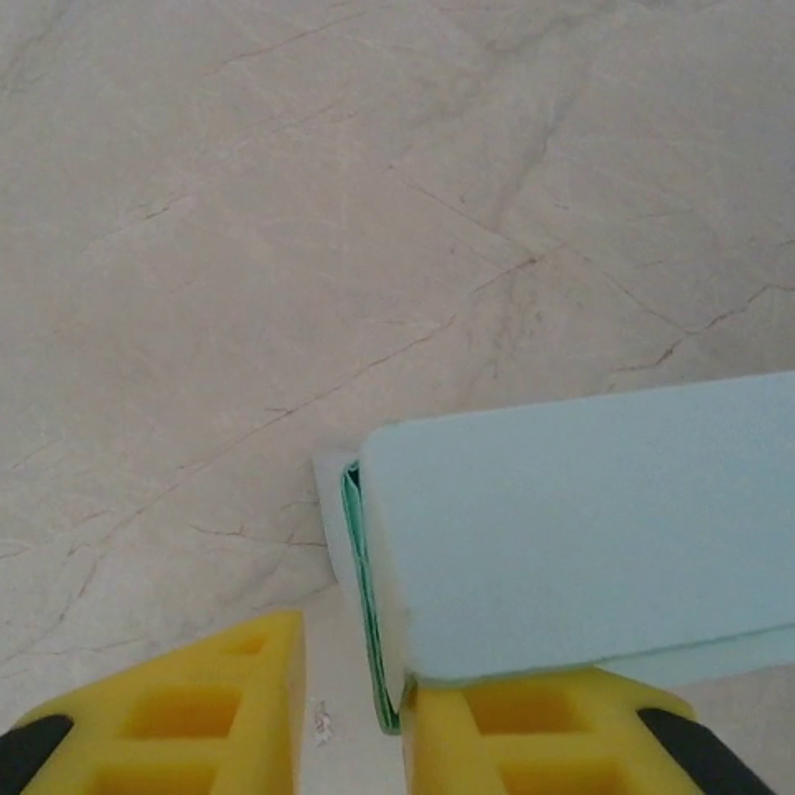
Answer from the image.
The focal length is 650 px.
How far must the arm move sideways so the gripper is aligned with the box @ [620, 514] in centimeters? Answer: Right by 3.5cm
